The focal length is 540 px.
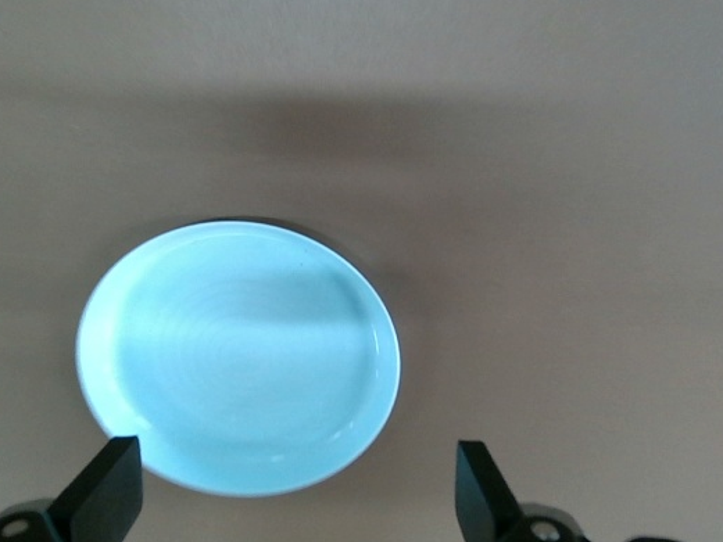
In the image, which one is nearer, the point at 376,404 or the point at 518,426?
the point at 376,404

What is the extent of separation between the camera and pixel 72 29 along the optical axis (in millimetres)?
250

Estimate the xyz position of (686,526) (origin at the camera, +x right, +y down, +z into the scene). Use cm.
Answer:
(23.3, 18.3, 39.7)

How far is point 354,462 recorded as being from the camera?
35.9 centimetres

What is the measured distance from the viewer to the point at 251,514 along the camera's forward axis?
14.65 inches

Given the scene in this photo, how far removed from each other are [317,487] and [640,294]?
0.787 feet

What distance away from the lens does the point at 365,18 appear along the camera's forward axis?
257mm

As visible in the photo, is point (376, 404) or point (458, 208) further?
point (376, 404)

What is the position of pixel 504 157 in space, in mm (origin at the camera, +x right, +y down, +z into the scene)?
(76, -61, 287)

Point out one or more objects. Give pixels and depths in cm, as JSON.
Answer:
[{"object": "plate", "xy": [239, 374], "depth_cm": 32.7}]

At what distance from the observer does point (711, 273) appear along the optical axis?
1.051ft

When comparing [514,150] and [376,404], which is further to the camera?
[376,404]

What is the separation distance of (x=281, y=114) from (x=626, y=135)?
0.182 m

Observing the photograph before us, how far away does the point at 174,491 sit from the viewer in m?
0.361

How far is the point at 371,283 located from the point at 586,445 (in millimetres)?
188

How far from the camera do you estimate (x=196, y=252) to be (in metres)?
0.294

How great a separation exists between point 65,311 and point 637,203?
331 mm

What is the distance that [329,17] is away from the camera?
255 millimetres
